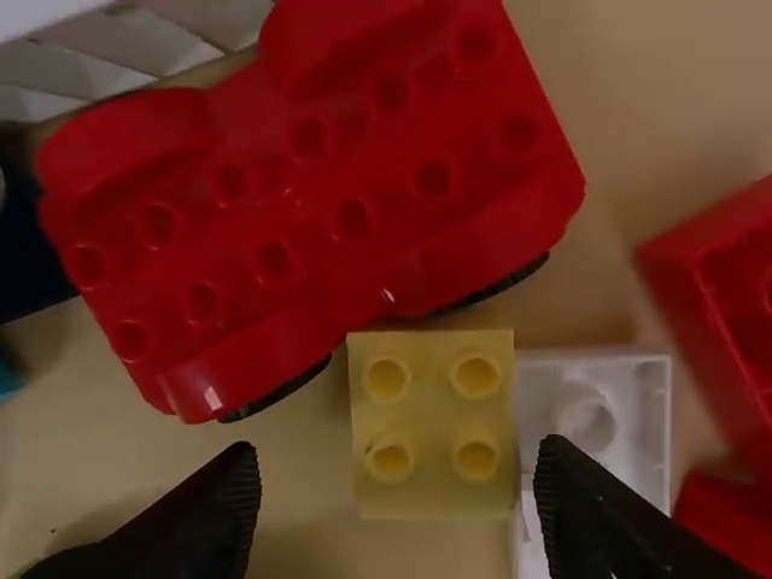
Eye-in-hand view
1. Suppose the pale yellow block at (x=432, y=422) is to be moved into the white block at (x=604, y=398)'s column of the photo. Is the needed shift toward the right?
yes
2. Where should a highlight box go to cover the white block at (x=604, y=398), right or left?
right
